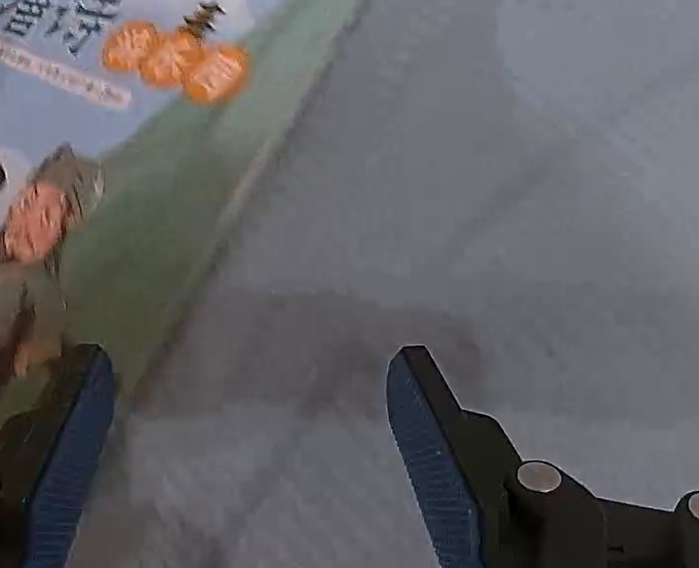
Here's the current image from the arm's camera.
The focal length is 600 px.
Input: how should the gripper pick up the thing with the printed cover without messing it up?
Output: grip it gently by an edge and lift slowly so the cover doesn't crease or bend.
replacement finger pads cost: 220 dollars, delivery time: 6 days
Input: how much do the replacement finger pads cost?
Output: 220 dollars
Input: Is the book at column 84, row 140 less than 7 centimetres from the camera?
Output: No.
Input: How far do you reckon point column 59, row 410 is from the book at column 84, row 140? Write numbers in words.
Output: Eleven centimetres.
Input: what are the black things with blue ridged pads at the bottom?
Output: the gripper's fingers
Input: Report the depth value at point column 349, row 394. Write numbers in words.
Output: Fourteen centimetres.
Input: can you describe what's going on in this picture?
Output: two dark gripper fingers with blue inner pads reach in from the bottom, open and holding nothing between them. below them is a plain grey surface with some soft shadows. at the left is part of an illustrated cover with a person, a green area and some writing on it.
